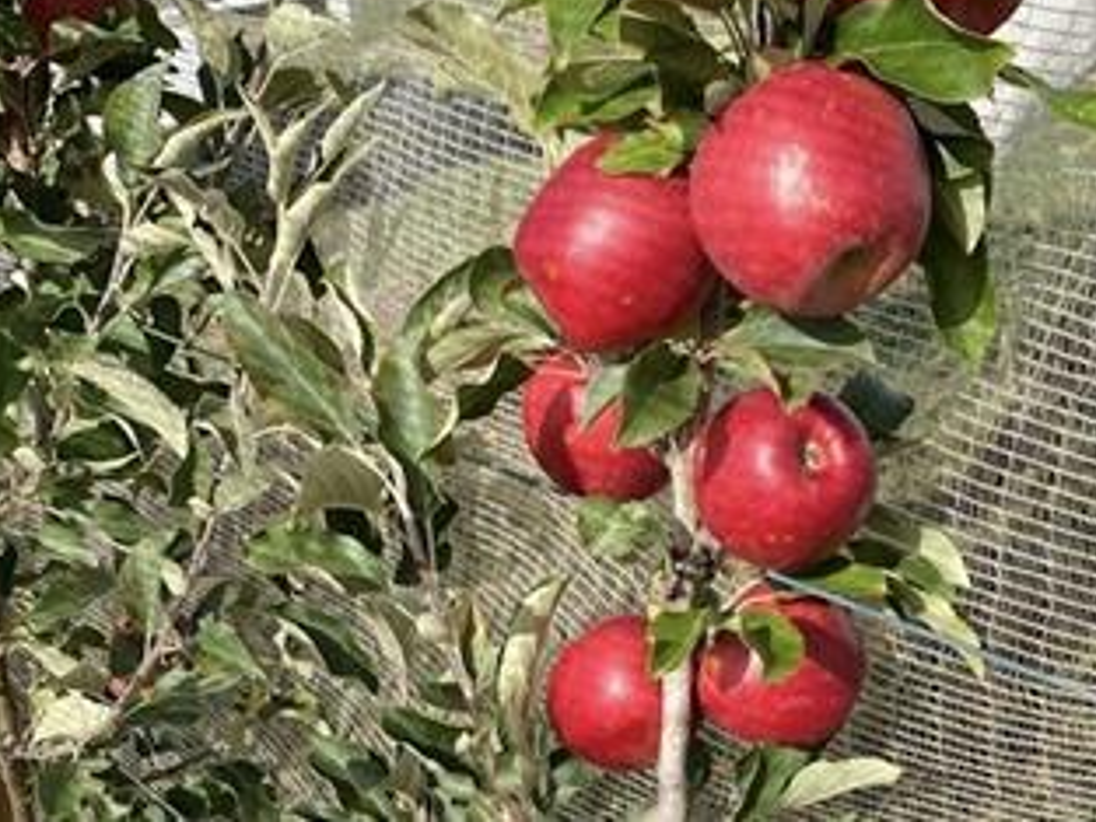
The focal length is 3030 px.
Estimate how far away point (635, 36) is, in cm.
95.9
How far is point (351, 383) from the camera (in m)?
1.128
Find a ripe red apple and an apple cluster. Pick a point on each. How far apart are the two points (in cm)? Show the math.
Ripe red apple: at (810, 190), depth ≈ 90.3 cm
Apple cluster: at (768, 246), depth ≈ 91.4 cm
Gap across the image ≈ 2.1 cm
Depth gap = 91.4 − 90.3 = 1.1 cm
Straight-line distance = √(gap across the image² + depth gap²) = √(2.1² + 1.1²) = 2.4 cm
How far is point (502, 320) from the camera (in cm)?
111.2
